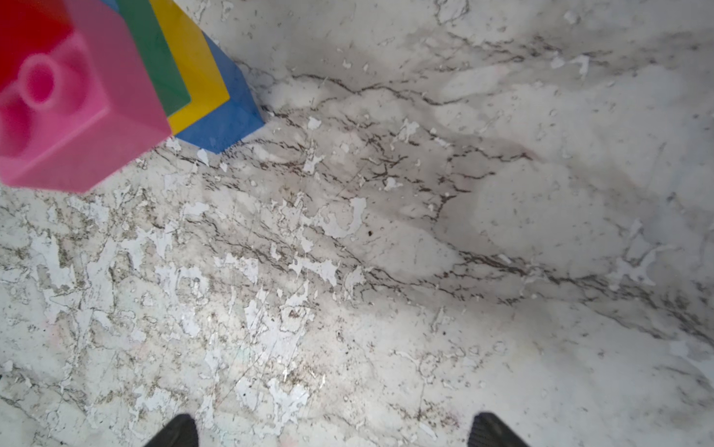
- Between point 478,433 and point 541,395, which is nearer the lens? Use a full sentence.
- Comparing how far point 541,395 and point 478,433 are from the camera, the nearer is point 478,433.
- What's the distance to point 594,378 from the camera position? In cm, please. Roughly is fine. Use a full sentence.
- The distance between the lens and point 594,378 is 16 centimetres.
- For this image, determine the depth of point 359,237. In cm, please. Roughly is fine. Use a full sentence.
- From the viewpoint of this photo, point 359,237 is 17 centimetres away.
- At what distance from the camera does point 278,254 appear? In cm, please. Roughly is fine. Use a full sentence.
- The camera depth at point 278,254 is 18 centimetres.
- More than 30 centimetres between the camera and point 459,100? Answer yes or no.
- No.
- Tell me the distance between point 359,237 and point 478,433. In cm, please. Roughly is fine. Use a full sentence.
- Measured in 3D, the distance from point 359,237 to point 478,433 is 10 centimetres.
